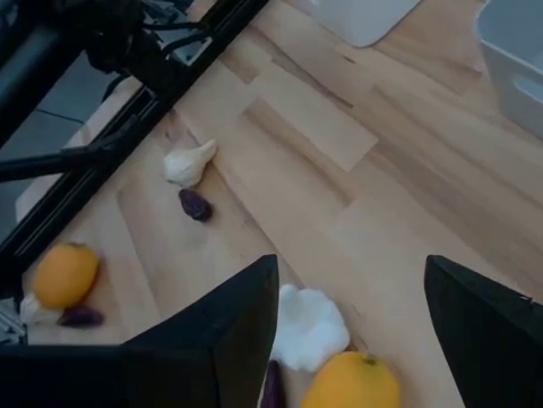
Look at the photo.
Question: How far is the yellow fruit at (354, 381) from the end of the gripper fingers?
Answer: 136 millimeters

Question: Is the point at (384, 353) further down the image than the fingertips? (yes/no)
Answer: yes

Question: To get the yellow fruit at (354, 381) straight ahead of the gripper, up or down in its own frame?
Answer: down

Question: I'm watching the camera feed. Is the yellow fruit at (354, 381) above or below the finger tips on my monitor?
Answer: below

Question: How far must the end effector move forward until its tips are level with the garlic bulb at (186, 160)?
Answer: 301 millimeters

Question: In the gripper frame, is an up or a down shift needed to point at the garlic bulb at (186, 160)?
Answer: down

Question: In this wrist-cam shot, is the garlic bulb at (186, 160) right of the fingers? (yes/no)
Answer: no

